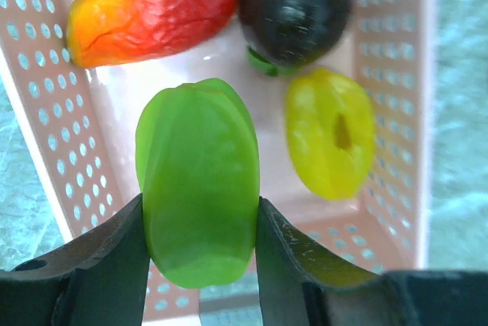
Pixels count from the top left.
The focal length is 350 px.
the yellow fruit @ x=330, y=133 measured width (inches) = 2
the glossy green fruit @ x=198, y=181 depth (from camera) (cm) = 12
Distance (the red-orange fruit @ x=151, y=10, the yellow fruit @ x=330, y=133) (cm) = 13
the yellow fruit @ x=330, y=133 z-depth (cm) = 21
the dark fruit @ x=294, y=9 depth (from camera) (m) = 0.18
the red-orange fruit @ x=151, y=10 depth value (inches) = 7
